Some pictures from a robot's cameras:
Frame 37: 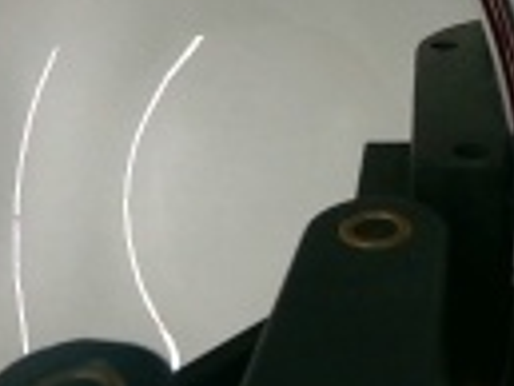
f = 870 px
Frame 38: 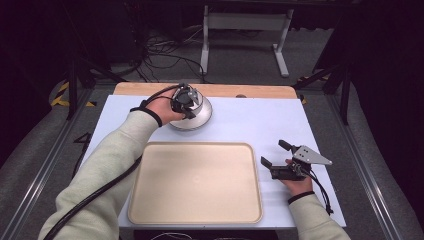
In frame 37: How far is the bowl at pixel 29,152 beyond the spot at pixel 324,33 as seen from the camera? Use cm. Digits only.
3.4
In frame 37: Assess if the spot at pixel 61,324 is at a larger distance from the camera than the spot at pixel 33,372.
Yes.
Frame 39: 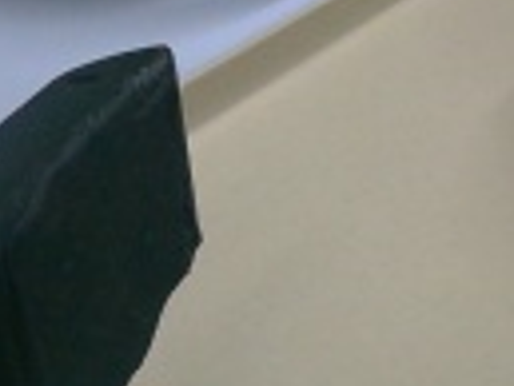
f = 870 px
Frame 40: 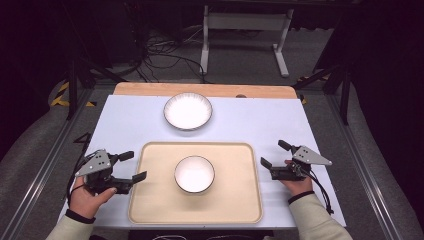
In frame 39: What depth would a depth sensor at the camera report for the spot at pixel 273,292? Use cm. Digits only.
20.6
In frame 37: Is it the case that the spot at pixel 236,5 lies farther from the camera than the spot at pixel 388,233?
Yes.
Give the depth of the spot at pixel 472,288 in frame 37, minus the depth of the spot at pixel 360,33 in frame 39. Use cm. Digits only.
-19.2
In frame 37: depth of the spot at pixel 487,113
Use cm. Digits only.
8.7
